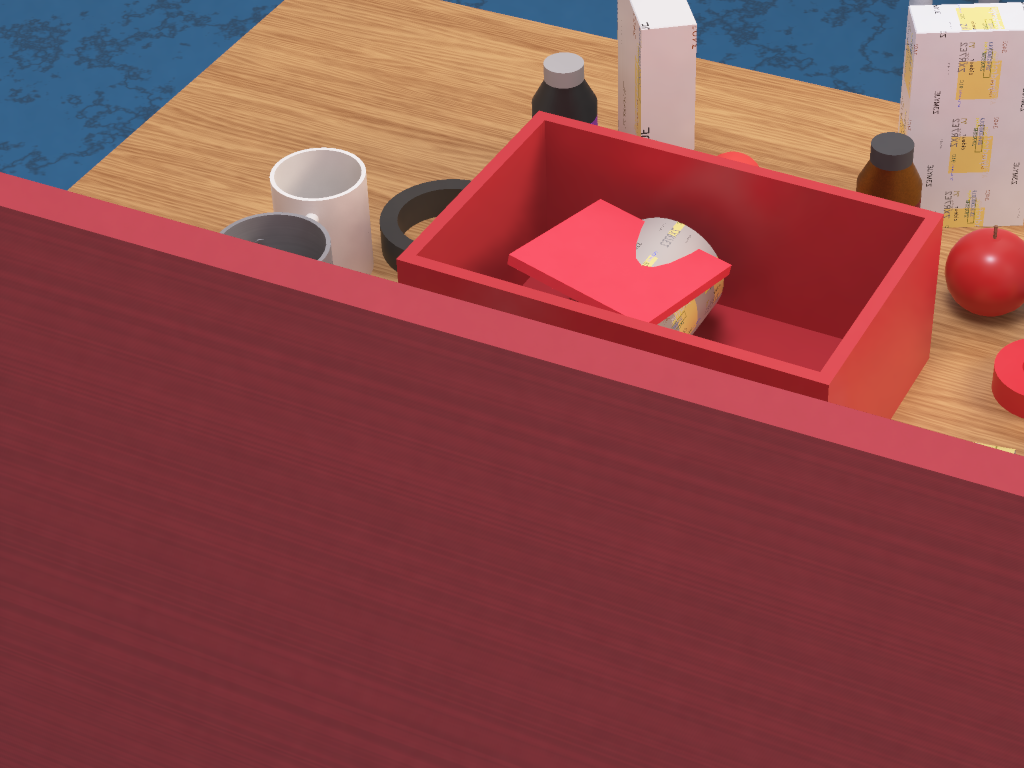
Which one's further back, the tile located at (612, 267) or the surface at (165, 203)? the surface at (165, 203)
closest to cam between the surface at (889, 72) and the box located at (966, 110)? the box located at (966, 110)
What distance is the surface at (557, 322) from the camera at? 1.47 metres
How far is it from the tile located at (612, 267) over to the box located at (966, 110)? 0.30 metres
Does the surface at (477, 295) sit beyond the 2.3 metres mark from the camera? Return a boolean. false
depth of the surface at (857, 485) 0.80 metres
Figure out whether the surface at (835, 141) or the surface at (791, 388) is nearer the camera. the surface at (791, 388)
